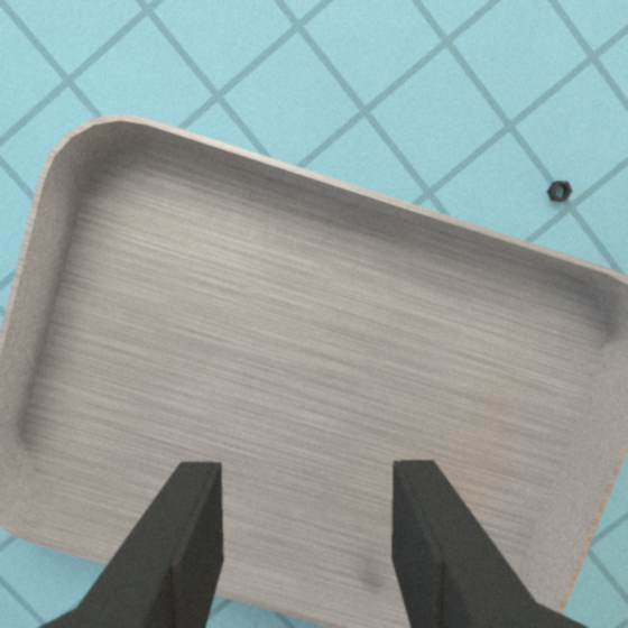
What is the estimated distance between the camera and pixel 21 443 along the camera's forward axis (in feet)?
0.859

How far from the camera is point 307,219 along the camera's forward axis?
0.253m

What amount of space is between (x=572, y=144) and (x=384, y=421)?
171 mm

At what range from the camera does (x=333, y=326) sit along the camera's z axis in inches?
10.21

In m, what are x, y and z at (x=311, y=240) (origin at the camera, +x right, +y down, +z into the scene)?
(-0.001, -0.037, 0.254)

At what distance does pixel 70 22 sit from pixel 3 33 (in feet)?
0.106

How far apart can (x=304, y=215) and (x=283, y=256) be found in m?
0.023

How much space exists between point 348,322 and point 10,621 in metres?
0.251

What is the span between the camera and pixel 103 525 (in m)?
0.254

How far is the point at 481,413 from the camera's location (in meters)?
0.266

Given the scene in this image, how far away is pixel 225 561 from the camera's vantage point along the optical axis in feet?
0.841

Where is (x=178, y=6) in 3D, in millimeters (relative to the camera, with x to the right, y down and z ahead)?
(-65, -149, 243)

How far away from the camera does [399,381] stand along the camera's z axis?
26.3cm

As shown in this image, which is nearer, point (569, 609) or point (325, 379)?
point (325, 379)

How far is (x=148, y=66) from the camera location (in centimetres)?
24.6

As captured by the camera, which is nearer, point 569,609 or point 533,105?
point 533,105
